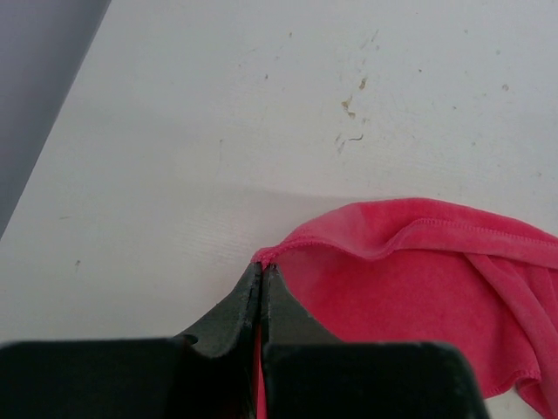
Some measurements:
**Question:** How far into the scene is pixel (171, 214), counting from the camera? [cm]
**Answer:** 33.7 cm

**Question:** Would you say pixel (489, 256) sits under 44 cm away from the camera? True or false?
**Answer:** true

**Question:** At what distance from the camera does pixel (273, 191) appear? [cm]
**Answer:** 34.5 cm

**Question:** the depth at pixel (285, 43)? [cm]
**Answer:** 38.7 cm

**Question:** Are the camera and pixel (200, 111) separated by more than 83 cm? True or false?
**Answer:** false

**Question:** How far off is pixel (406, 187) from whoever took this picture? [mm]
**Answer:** 350 mm

